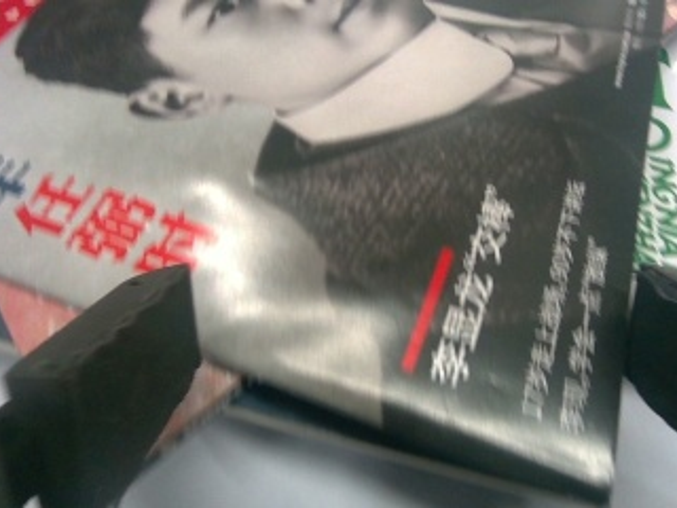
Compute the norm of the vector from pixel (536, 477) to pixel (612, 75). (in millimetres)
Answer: About 102 millimetres apart.
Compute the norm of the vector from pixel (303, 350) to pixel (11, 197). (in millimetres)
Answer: About 80 millimetres apart.
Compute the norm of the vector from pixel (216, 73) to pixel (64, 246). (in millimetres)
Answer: About 63 millimetres apart.
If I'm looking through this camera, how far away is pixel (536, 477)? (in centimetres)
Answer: Its depth is about 7.6 centimetres.
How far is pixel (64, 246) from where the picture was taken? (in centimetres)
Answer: 10.3 centimetres from the camera.
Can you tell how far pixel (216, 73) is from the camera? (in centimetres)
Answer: Roughly 13.2 centimetres.
